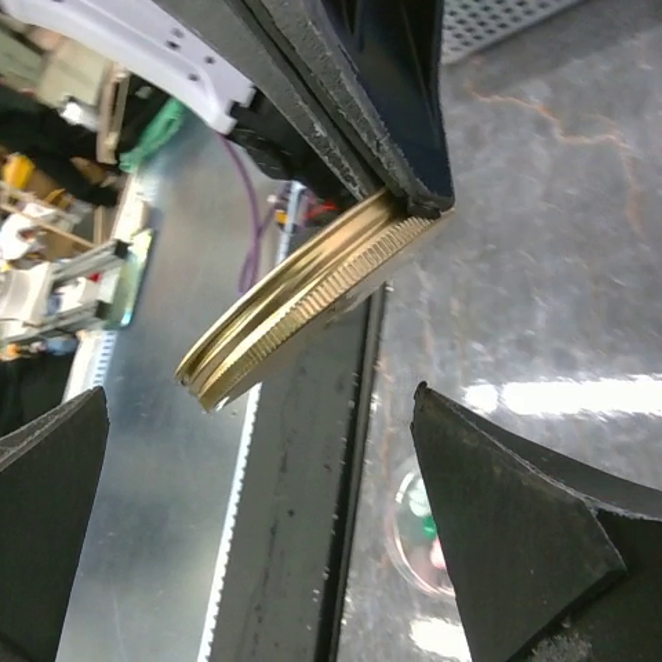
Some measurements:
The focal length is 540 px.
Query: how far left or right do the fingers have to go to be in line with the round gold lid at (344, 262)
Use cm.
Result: 1.7 cm right
